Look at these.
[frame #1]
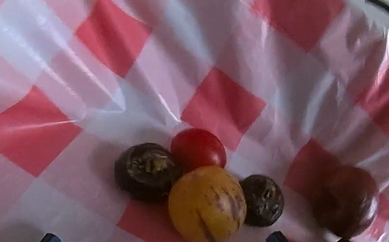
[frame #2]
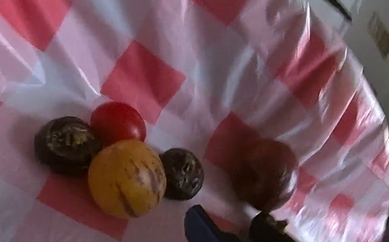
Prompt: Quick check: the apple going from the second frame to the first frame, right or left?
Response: right

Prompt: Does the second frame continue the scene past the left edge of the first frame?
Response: no

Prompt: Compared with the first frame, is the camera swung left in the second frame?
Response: no

